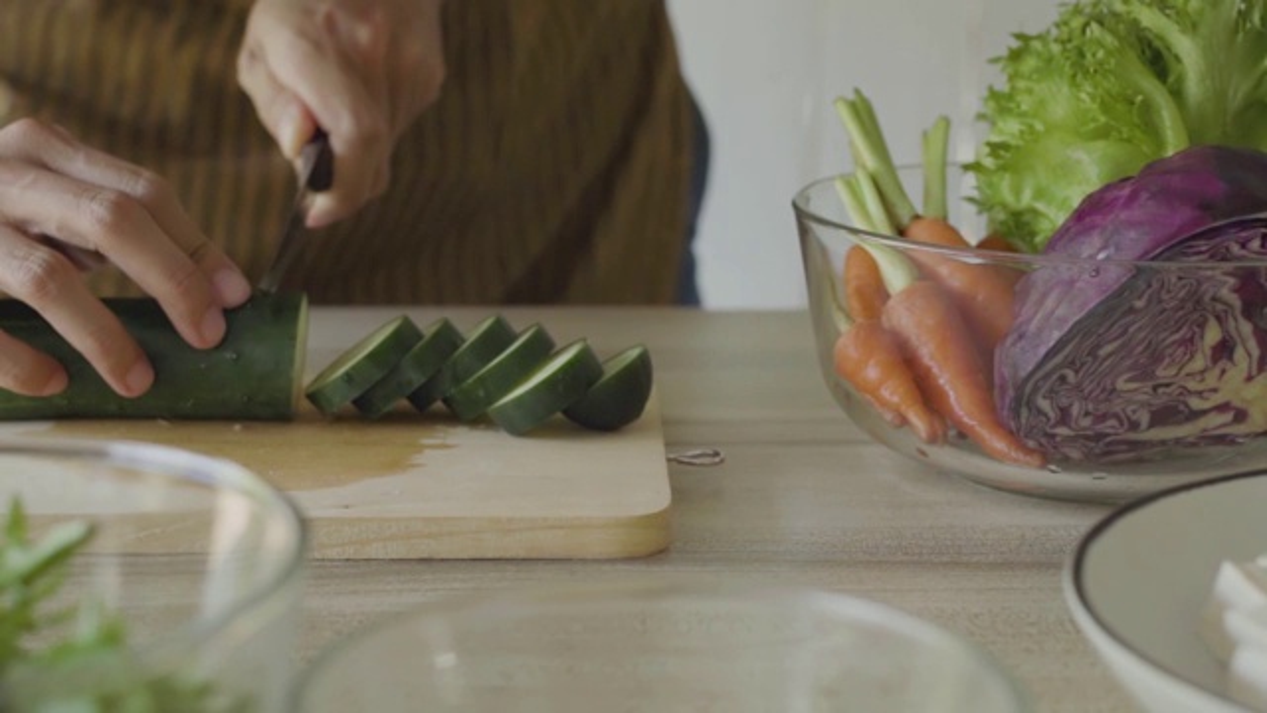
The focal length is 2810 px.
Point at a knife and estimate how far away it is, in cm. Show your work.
Location: (293, 222)
Endpoints: (270, 292), (325, 135)
Apparent span = √((325 − 270)² + (292 − 135)²) = 166 px
Real span ≈ 8.3 cm
Distance from the camera = focal length × real span / apparent span = 2810 × 8.3 / 166 = 140.5 cm
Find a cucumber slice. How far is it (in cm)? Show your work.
Location: (363, 365)
Endpoints: (313, 403), (416, 325)
Apparent span = √((416 − 313)² + (403 − 325)²) = 129 px
Real span ≈ 5.7 cm
Distance from the camera = focal length × real span / apparent span = 2810 × 5.7 / 129 = 124.2 cm
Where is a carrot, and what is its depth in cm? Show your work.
Location: (933, 222)
Endpoints: (856, 94), (1002, 337)
Apparent span = √((1002 − 856)² + (337 − 94)²) = 283 px
Real span ≈ 12.1 cm
Distance from the camera = focal length × real span / apparent span = 2810 × 12.1 / 283 = 120.1 cm
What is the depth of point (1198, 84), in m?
1.173
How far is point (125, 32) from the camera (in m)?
1.566
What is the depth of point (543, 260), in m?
1.820
